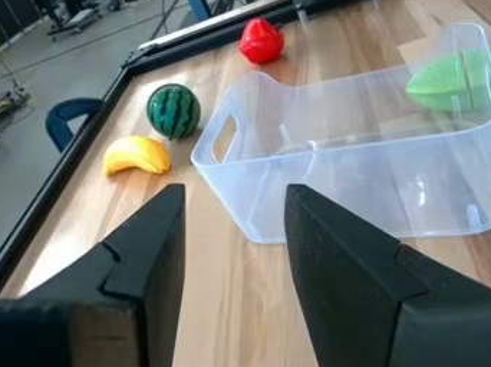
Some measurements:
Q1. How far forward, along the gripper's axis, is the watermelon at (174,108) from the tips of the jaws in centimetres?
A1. 39.9 cm

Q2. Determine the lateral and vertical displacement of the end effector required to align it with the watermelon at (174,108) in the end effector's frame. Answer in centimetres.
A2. left: 4.2 cm, then down: 10.2 cm

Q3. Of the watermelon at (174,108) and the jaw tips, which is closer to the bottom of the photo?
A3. the jaw tips

